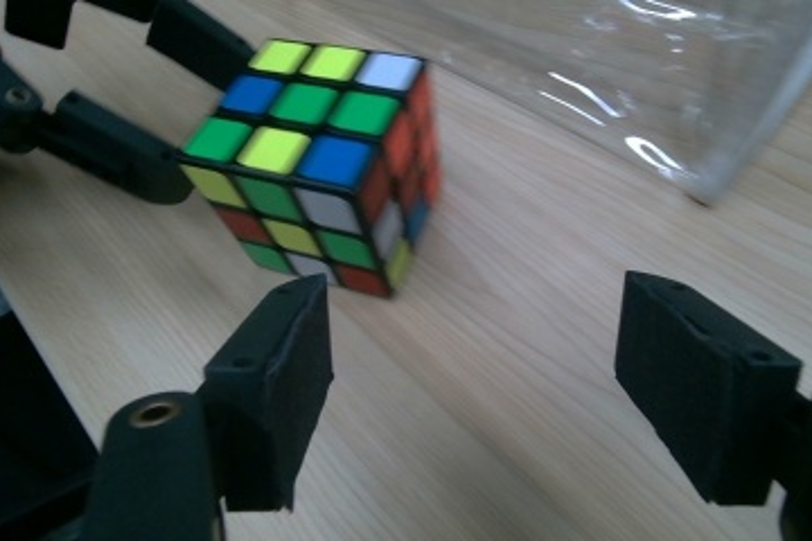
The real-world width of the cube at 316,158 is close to 80 mm.
